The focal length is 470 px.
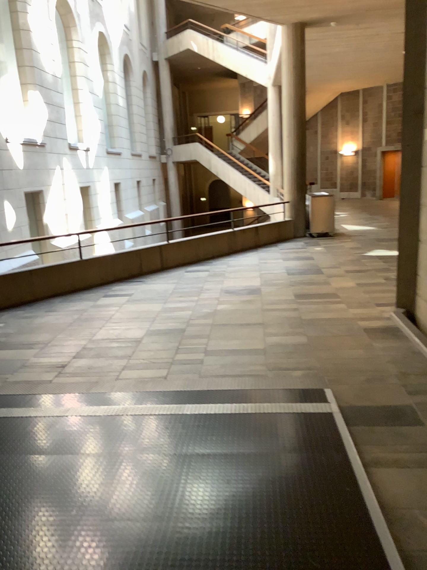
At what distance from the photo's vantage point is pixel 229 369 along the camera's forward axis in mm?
4230

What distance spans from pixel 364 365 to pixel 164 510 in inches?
94.7

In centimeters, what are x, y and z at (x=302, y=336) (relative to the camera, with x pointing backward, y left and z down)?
(-492, -94, 60)

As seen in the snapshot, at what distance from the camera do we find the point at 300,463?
273 cm

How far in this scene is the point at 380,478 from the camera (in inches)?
106

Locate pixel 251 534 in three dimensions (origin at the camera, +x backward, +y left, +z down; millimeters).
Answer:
(-2176, -179, 1181)

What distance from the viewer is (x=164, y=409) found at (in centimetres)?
354

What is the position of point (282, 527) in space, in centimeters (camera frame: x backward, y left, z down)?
(-221, -33, 117)

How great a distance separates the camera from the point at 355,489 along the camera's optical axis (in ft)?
8.08

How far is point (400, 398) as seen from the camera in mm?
3568

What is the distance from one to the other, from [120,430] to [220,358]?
147 cm

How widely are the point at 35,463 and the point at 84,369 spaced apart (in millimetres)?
1548

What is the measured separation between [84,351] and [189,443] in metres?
2.21

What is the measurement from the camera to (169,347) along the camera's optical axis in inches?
194

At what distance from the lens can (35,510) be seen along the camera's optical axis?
242 cm

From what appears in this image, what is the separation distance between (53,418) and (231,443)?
4.60ft

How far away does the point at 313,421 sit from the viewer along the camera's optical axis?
3219 mm
